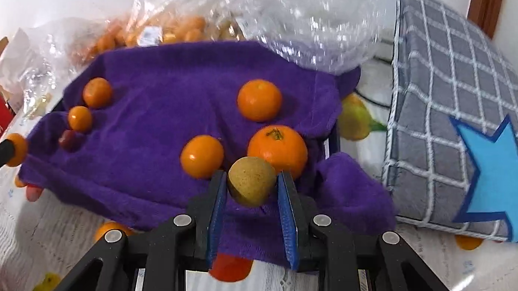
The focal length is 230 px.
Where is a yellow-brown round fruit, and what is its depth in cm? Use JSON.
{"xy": [252, 176], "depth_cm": 11.0}
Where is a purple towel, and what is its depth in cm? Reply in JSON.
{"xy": [174, 94], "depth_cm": 25.4}
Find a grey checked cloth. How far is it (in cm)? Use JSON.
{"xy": [441, 64], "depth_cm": 19.0}
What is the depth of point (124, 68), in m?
0.294
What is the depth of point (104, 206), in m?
0.138
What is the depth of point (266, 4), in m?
0.269
